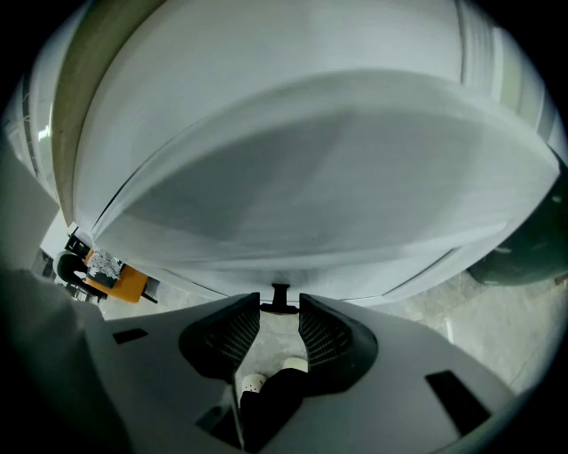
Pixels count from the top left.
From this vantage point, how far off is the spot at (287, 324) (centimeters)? It's roughly 49.3 centimeters from the lens.
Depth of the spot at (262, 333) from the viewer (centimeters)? 49.2 centimeters.
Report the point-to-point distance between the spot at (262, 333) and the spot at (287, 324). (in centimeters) Roughly 12.2 centimeters in a straight line.
